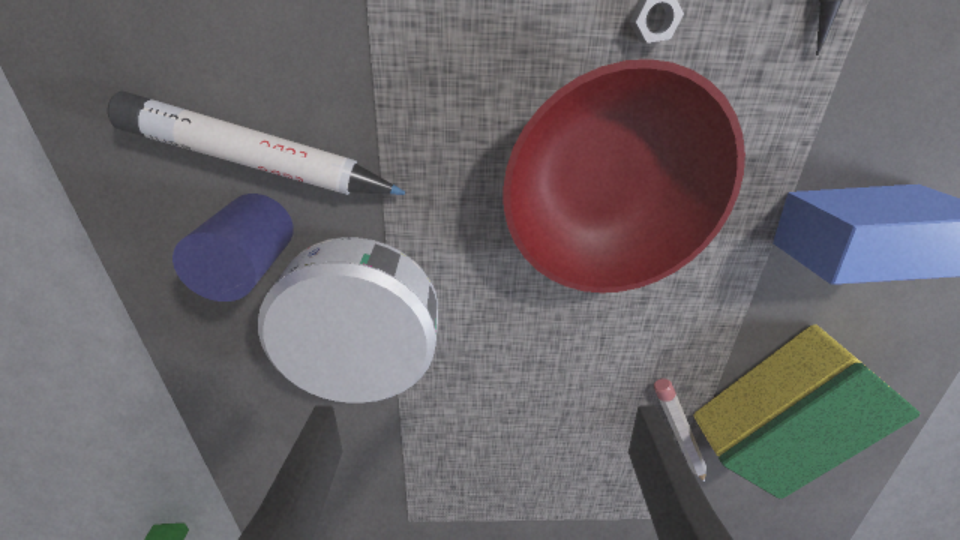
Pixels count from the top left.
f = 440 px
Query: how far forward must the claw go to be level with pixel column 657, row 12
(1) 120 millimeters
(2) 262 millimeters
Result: 1
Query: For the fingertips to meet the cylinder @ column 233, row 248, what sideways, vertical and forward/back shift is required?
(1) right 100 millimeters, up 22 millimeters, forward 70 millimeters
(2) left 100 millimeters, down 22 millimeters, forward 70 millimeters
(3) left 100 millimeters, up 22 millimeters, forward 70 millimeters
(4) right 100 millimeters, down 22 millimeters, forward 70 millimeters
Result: 3
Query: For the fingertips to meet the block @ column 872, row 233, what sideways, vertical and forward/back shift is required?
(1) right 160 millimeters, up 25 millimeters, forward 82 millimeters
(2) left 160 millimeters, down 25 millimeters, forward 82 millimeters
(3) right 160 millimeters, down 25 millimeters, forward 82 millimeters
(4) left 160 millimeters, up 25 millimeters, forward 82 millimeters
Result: 1
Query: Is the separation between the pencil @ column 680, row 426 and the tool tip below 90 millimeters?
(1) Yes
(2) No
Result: 2
